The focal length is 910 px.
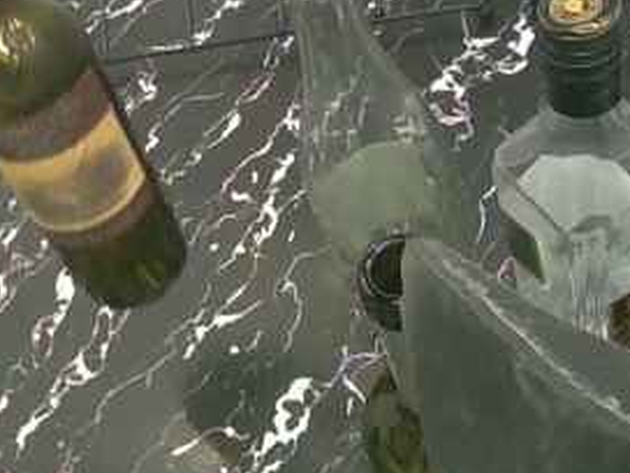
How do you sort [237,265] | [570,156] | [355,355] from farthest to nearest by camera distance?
1. [237,265]
2. [355,355]
3. [570,156]

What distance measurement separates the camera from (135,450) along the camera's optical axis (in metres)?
0.59

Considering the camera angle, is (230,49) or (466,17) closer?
(466,17)

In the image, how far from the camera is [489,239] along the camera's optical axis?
62.2 centimetres

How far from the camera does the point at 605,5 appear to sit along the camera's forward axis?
1.092ft

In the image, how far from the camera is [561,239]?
15.89 inches

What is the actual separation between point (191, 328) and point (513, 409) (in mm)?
550

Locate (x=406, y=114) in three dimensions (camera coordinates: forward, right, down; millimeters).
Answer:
(456, 45, -61)

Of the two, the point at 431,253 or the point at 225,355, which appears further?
the point at 225,355

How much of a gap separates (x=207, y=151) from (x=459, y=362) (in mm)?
630

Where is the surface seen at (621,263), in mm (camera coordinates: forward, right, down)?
(408, 130, 10)

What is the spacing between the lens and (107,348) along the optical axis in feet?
2.12

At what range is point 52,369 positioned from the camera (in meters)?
0.65

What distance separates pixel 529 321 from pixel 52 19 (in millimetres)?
357

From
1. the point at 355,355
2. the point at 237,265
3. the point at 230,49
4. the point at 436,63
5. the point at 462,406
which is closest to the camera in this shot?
the point at 462,406

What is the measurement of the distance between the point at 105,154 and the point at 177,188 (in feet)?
0.87

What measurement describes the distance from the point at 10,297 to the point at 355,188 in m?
0.35

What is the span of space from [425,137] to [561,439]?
391 millimetres

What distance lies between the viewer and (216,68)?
79.4 cm

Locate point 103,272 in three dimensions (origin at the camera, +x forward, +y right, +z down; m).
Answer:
(0.510, -0.120, 0.020)

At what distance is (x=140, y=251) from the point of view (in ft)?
1.67

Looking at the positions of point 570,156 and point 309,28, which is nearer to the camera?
point 570,156

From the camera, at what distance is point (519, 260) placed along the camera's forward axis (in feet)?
1.50
